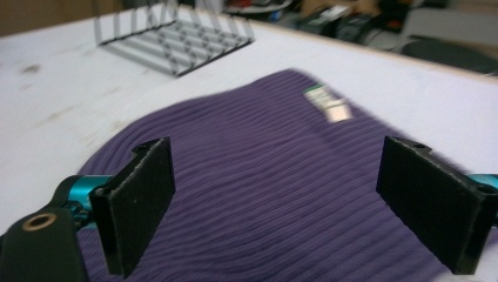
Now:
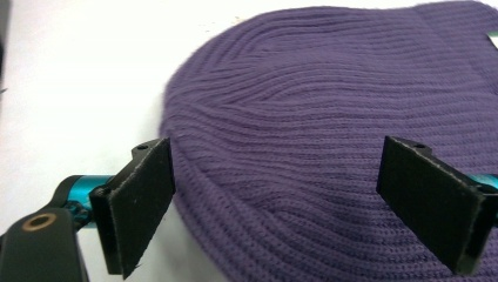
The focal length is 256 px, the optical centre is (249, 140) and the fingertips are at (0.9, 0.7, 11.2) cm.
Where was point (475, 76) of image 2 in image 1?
[302, 124]
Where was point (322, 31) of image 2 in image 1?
[189, 120]
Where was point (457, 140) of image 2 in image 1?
[300, 175]
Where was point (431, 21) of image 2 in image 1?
[266, 91]
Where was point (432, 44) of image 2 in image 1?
[271, 107]
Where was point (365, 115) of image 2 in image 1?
[232, 181]
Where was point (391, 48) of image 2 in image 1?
[244, 119]
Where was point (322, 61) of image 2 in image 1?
[191, 148]
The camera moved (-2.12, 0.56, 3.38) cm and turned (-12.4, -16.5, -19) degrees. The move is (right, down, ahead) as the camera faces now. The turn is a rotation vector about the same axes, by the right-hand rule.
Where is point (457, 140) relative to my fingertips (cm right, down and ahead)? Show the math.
In image 1: (300, 175)
Lens distortion: small
With the camera's turn undone = (300, 175) rotated by (12.4, 16.5, 19) degrees = (375, 150)
Disparity in x = 375 - 457 = -82 px
Pixels from centre = 375 - 249 = 126 px
Depth = (focal length × move right - pixels from centre × move ahead) / disparity = (256 × (-2.12) - 126 × 3.38) / (-82) = (-542.72 - 425.88) / (-82) = -968.6 / (-82) = 11.8 cm
Right of the camera = (x - centre x) × depth / focal length = (457 - 249) × 11.8 / 256 = 9.6 cm
Down from the camera = (y - centre y) × depth / focal length = (140 - 140) × 11.8 / 256 = 0.0 cm
From the fingertips = (right, down, depth) - fingertips = (9.6, 0.0, 11.8) - (0.9, 0.7, 11.2) = (8.7, -0.7, 0.6) cm
Between the fingers? no
